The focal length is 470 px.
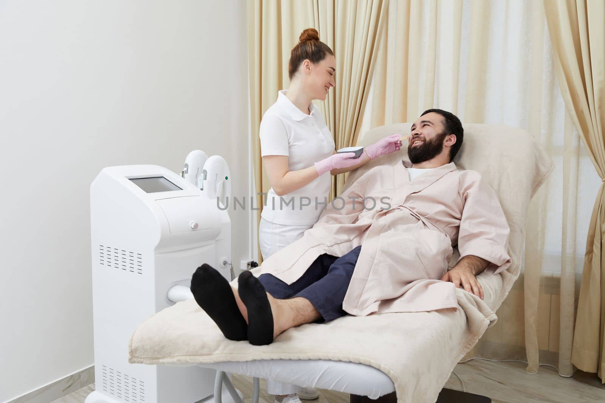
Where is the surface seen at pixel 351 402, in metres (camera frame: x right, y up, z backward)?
(0.17, -0.70, -1.61)

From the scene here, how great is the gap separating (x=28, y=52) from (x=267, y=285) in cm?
129

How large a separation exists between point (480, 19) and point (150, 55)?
1557 mm

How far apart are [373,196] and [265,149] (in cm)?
46

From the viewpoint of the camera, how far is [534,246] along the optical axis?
2.12 metres

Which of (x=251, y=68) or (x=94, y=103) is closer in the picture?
(x=94, y=103)

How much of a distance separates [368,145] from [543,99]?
0.82m

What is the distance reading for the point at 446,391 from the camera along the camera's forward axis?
5.82 feet

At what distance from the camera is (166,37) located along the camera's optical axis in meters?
2.35

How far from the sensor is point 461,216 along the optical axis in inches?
65.7

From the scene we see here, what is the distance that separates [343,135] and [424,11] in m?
0.73

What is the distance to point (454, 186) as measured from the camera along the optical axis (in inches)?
65.7

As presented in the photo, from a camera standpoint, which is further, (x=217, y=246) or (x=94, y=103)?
(x=94, y=103)

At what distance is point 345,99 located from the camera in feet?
8.11

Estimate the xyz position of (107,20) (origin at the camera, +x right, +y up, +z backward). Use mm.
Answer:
(-850, 788, -2029)

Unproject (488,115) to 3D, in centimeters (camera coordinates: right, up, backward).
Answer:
(89, 41, -223)

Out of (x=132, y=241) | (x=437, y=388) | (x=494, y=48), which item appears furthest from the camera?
(x=494, y=48)

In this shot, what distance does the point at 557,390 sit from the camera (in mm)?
1982

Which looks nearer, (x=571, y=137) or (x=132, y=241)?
(x=132, y=241)

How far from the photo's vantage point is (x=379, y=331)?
1.04 m

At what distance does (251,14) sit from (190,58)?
1.73 feet

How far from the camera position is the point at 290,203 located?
180cm

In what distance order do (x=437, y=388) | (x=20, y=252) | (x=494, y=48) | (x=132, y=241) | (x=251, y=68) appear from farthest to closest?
1. (x=251, y=68)
2. (x=494, y=48)
3. (x=20, y=252)
4. (x=132, y=241)
5. (x=437, y=388)
